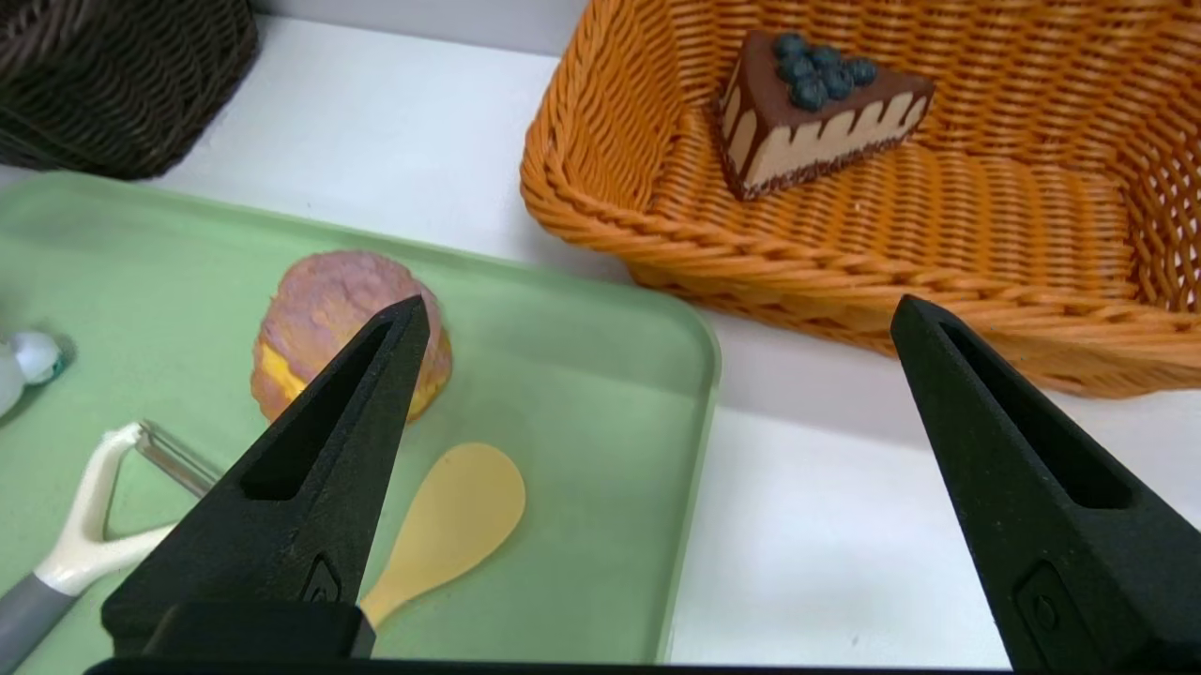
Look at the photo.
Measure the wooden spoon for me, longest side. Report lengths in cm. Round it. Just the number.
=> 7
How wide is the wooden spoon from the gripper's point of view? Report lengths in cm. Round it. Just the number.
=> 3
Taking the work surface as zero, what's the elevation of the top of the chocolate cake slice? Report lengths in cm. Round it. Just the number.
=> 7
